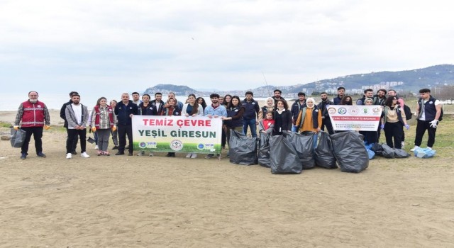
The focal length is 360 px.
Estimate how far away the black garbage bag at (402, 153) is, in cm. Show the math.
Opposite edges: (394, 154), (410, 154)
True span ~ 39.1 cm
Span in pixels = 410 - 394 = 16 px
Depth = focal length * true span / span in pixels = 360 * 39.1 / 16 = 879.8 cm
